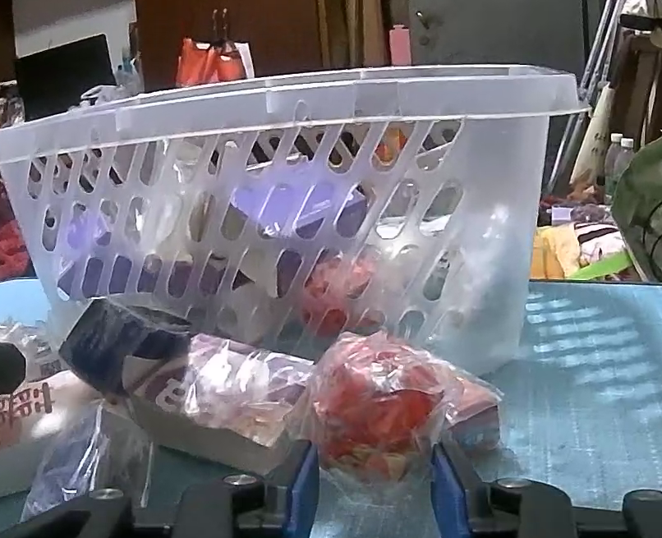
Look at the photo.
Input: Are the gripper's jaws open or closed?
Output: Open
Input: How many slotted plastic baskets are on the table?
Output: One
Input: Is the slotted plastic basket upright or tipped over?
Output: Upright
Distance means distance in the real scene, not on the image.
Input: Now find how far pixel (x=154, y=67) is from pixel (x=148, y=148). Round it. Say it as you would aloud.
Output: two hundred forty-six centimetres
Input: Quick sanity check: pixel (x=239, y=246) more than 30 centimetres out from the camera? Return a boolean.
Output: false
